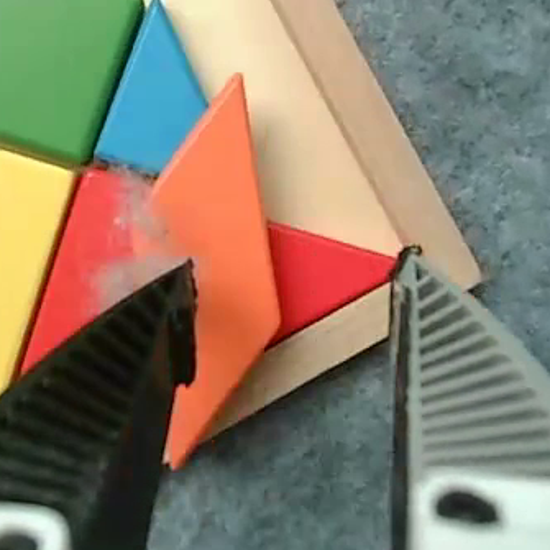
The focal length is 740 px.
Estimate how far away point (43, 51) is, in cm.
14.7
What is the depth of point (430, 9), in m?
0.16
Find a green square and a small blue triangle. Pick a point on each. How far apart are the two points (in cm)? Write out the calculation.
Green square: at (35, 38), depth ≈ 14.7 cm
Small blue triangle: at (160, 99), depth ≈ 14.7 cm
Gap across the image ≈ 2.7 cm
Depth gap = 14.7 - 14.7 = 0.0 cm
Distance = √(gap across the image² + depth gap²) = √(2.7² + 0.0²) = 2.7 cm
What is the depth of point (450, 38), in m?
0.16
